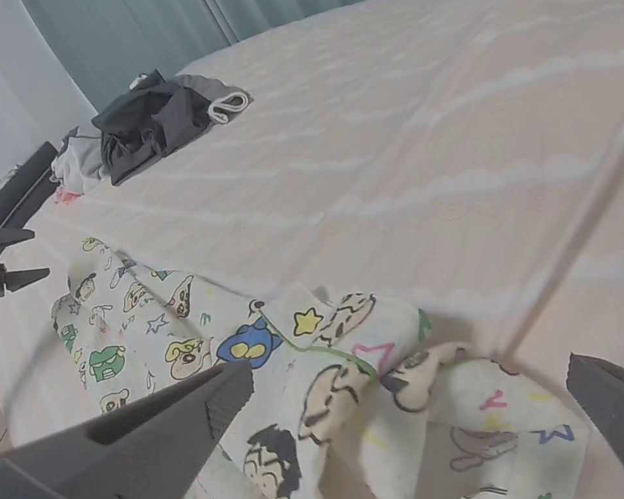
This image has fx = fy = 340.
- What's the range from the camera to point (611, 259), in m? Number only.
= 0.132
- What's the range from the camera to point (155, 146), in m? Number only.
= 0.712
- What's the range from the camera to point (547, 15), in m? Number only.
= 0.196
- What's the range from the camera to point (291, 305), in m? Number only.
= 0.259
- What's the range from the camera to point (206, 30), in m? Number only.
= 1.558
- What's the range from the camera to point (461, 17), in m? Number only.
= 0.359
